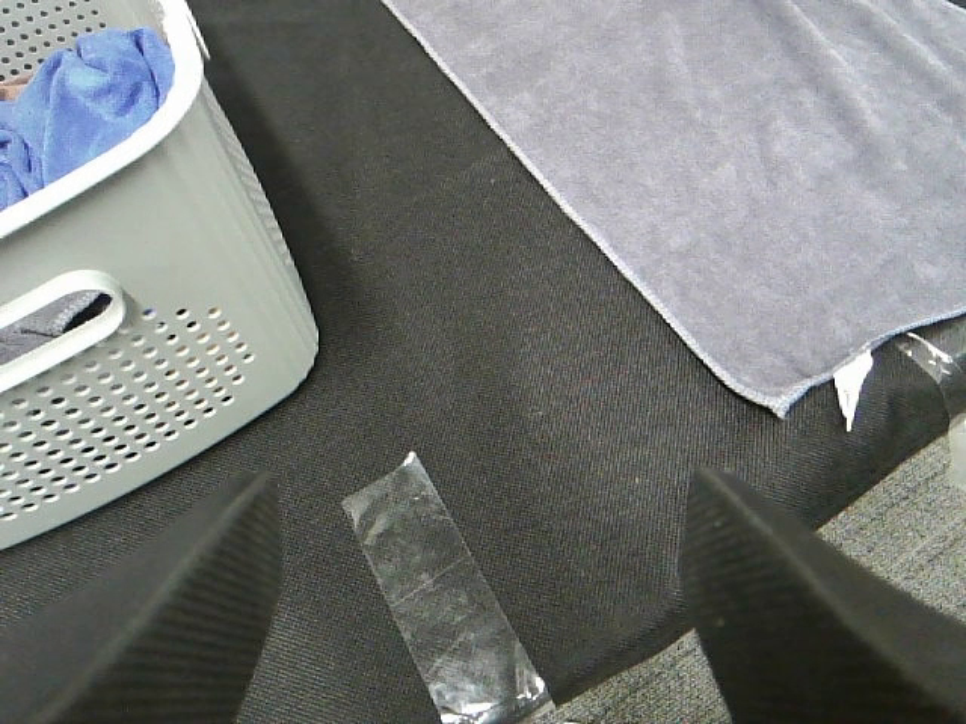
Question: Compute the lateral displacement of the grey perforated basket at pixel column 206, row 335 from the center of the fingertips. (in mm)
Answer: 120 mm left.

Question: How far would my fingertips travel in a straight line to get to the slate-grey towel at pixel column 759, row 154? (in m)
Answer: Roughly 0.408 m.

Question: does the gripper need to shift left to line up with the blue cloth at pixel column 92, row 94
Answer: Yes.

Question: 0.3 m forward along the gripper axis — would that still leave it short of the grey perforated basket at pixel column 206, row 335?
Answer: No.

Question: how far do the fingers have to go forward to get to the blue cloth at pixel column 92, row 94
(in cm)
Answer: Roughly 36.6 cm.

